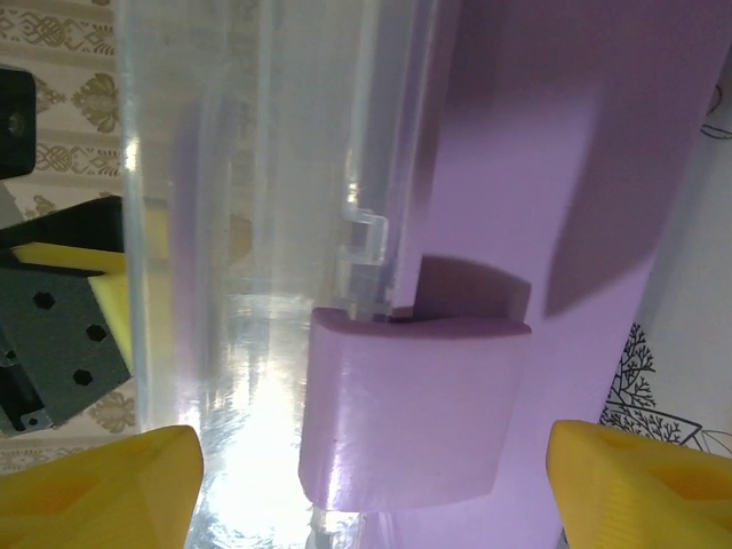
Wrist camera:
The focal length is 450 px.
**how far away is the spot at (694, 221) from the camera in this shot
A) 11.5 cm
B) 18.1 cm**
A)

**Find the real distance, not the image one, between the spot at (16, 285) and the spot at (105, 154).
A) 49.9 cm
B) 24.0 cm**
A)

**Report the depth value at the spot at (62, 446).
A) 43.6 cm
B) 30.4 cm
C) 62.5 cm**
C)

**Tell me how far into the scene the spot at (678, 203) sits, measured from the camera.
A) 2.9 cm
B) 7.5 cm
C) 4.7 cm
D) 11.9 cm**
D)

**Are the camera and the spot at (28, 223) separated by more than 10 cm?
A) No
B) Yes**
B)

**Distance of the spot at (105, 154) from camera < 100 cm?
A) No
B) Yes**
B)

